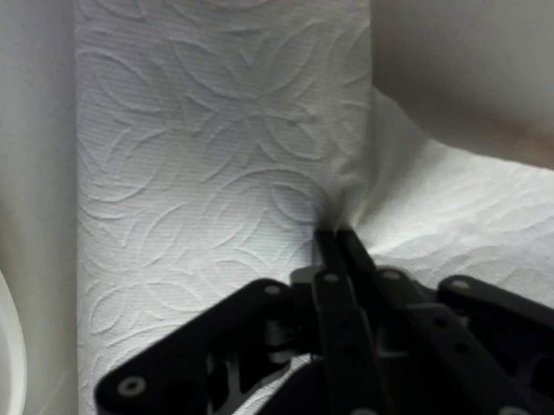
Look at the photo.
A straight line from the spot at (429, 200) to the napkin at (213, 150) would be 8 cm long.
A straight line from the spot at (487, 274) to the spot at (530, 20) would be 9 cm long.
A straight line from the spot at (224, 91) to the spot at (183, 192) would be 4 cm long.
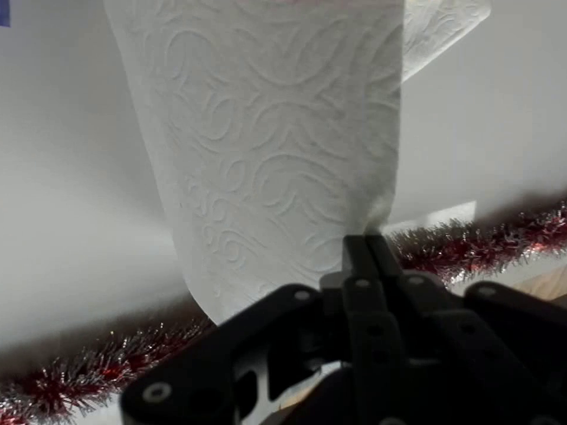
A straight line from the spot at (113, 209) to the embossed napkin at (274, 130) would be 33 cm long.
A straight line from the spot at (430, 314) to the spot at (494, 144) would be 55 cm long.
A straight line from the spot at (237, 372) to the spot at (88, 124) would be 36 cm long.
